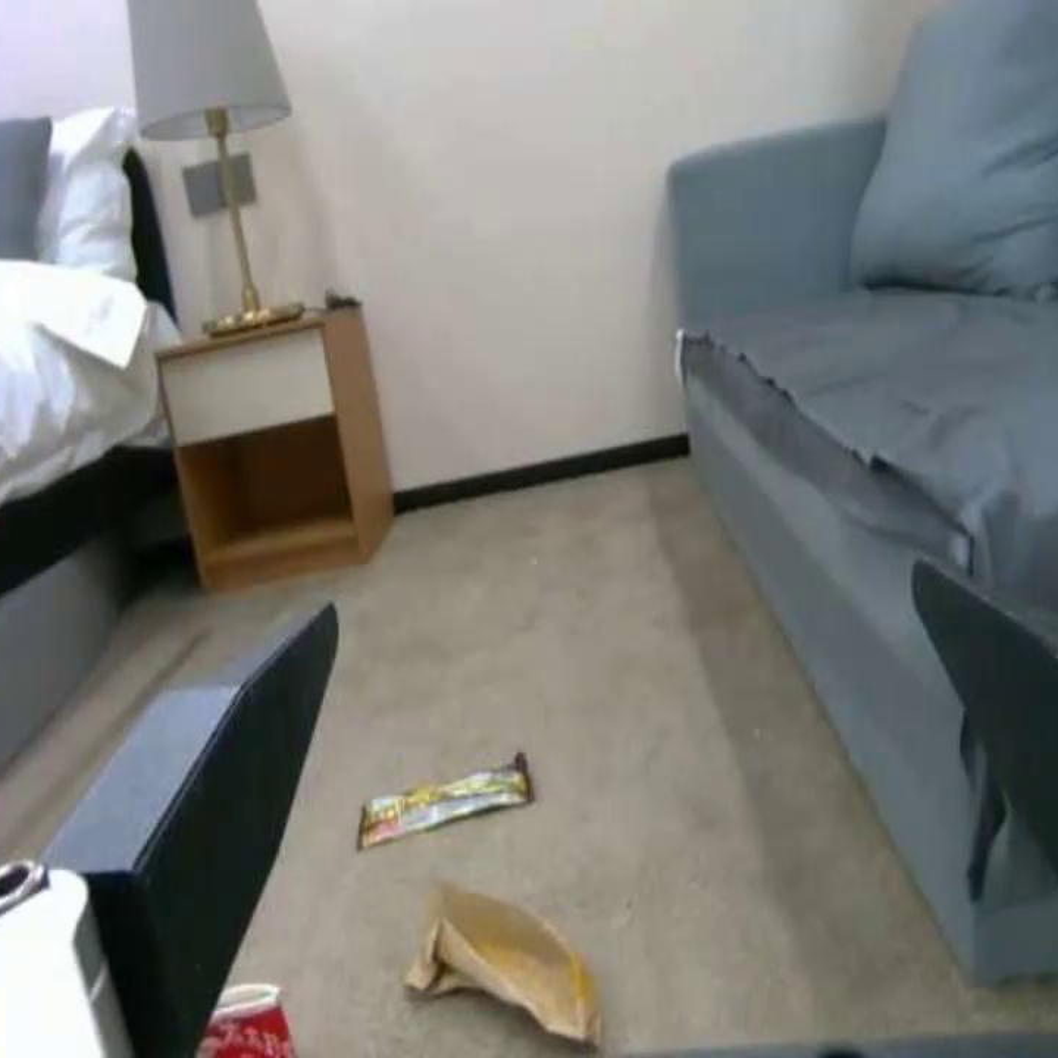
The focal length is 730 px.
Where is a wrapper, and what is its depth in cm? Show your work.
Location: (445, 803)
Opposite edges: (359, 830), (530, 776)
Apparent span = √((530 − 359)² + (830 − 776)²) = 179 px
True span ≈ 20.8 cm
Distance = focal length × true span ÷ apparent span = 730 × 20.8 ÷ 179 = 84.8 cm
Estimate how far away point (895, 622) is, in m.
0.553
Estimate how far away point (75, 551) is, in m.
1.412
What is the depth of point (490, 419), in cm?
196.7
